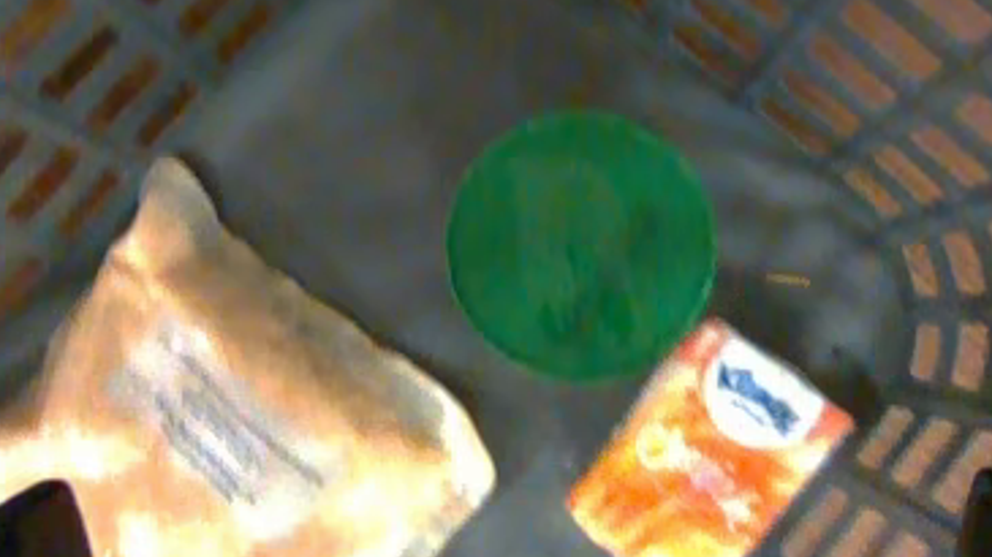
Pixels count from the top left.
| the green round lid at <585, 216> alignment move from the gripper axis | Right 0.6 in, down 0.9 in. |
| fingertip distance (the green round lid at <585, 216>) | 4.8 in. |
